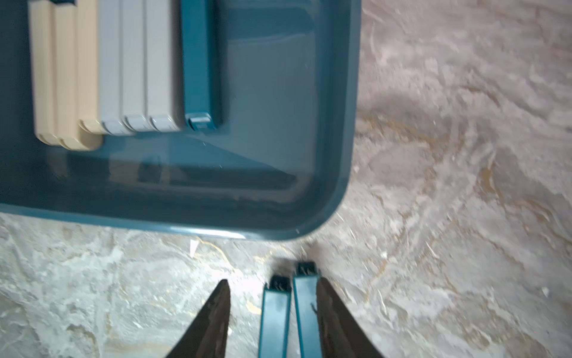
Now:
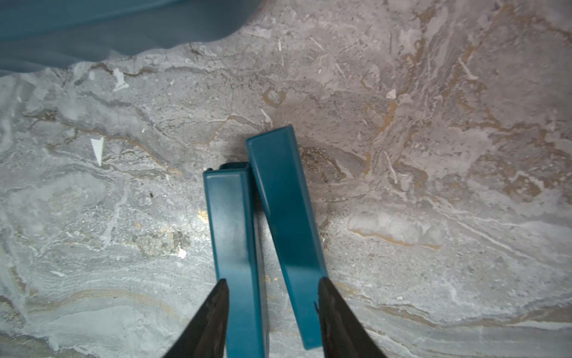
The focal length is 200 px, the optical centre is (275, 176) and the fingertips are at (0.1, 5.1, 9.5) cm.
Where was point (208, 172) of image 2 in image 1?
[267, 289]
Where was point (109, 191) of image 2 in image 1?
[191, 275]
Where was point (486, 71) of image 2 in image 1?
[444, 254]
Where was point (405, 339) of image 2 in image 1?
out of view
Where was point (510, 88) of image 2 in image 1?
[461, 268]
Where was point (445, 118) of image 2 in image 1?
[419, 277]
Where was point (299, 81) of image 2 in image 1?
[327, 235]
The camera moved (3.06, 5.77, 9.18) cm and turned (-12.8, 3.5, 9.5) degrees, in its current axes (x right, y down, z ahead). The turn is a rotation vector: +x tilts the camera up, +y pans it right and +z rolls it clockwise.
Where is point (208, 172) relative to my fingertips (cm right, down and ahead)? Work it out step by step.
Same point in image 1: (267, 289)
Lens distortion: small, but non-square pixels can throw off triangulation
Estimated depth ≈ 11.3 cm
Right of the camera = (x - centre x) · depth / focal length = (208 - 275) · 11.3 / 200 = -3.8 cm
Down from the camera = (y - centre y) · depth / focal length = (172 - 176) · 11.3 / 200 = -0.2 cm
Offset = (right, down, depth) - fingertips = (-3.8, -0.2, 11.3) - (0.1, 5.1, 9.5) = (-3.9, -5.3, 1.8) cm
Is that point where the fingertips would close? no
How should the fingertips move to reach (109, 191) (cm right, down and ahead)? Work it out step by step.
Same point in image 1: (191, 275)
Lens distortion: small
Corrected for the turn = (191, 275) rotated by (12.8, -3.5, -9.5) degrees = (197, 238)
Disparity in x = 197 - 109 = 88 px
Pixels from centre = 197 - 275 = -78 px
Depth = (focal length · move right - pixels from centre · move ahead) / disparity = (200 · 3.06 - (-78) · 9.18) / 88 = (612 - (-716.04)) / 88 = 1328.04 / 88 = 15.1 cm
Right of the camera = (x - centre x) · depth / focal length = (109 - 275) · 15.1 / 200 = -12.5 cm
Down from the camera = (y - centre y) · depth / focal length = (191 - 176) · 15.1 / 200 = 1.1 cm
Offset = (right, down, depth) - fingertips = (-12.5, 1.1, 15.1) - (0.1, 5.1, 9.5) = (-12.6, -4.0, 5.6) cm
Is that point where the fingertips would close? no
